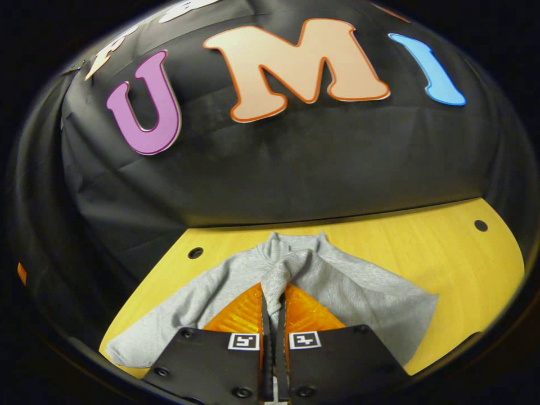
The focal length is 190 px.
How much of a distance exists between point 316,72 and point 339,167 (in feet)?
0.84

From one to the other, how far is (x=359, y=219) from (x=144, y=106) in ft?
2.24

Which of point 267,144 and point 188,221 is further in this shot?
point 188,221

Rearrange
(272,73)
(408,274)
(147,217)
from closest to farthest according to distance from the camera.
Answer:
(408,274) < (272,73) < (147,217)

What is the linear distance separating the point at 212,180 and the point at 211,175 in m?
0.02

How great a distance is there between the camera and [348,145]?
36.1cm

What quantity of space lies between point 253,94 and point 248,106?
0.04 metres

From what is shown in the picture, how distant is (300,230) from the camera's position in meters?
0.49

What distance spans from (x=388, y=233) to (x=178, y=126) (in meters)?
0.60

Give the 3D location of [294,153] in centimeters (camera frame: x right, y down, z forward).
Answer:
(5.5, -12.7, 39.6)

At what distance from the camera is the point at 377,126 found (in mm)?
321

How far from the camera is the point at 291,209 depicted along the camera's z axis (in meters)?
0.48

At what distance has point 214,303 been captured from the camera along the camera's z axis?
0.32 m

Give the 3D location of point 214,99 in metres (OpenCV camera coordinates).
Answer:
(-0.127, -0.267, 0.336)

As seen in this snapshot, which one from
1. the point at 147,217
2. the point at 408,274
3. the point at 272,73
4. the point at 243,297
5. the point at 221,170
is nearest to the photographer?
the point at 243,297

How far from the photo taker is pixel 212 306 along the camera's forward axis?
0.32 m

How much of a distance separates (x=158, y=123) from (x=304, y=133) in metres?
0.37

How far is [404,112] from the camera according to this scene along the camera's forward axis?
0.924 ft

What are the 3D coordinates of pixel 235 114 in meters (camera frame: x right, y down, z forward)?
(-0.076, -0.222, 0.354)

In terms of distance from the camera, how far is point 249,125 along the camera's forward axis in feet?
1.21

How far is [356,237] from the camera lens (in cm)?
39.9

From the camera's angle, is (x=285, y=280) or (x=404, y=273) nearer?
(x=285, y=280)

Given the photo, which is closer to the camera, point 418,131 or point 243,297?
point 243,297
